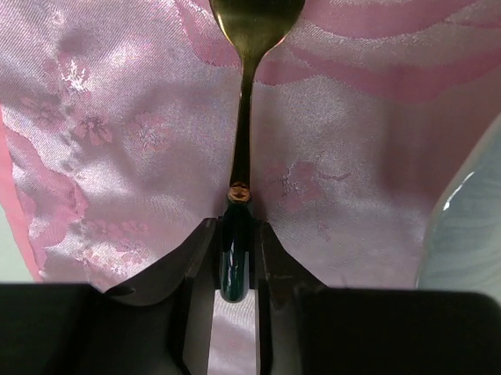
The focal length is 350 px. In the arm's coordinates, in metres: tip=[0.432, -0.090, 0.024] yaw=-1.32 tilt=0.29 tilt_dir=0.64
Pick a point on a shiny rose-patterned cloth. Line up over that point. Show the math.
Shiny rose-patterned cloth: at (111, 71)
Going straight down, the gripper lands at: (236, 220)
Offset right in the image ≈ -0.041 m
Offset up in the image ≈ 0.065 m
Image right, in the arm's axes = (cos(yaw), sin(yaw)) = (cos(-1.32), sin(-1.32)) = (0.248, -0.969)
Image up, in the arm's axes = (-sin(yaw), cos(yaw)) = (0.969, 0.248)
Move = offset right × image right + offset up × image up = -0.041 × (0.248, -0.969) + 0.065 × (0.969, 0.248) = (0.053, 0.056) m
New position = tip + move = (0.432, -0.090) + (0.053, 0.056) = (0.485, -0.034) m
Distance to move = √(0.053² + 0.056²) = 0.077 m
Lined up before moving (within 0.02 m)? 0.077 ≥ 0.02, so no
